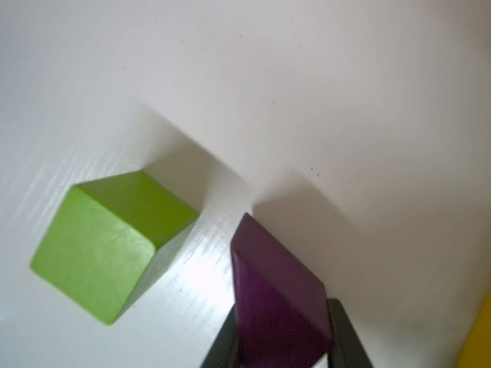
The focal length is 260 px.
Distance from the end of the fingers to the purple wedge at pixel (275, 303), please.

26 mm

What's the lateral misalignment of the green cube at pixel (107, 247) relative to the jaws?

left by 52 mm

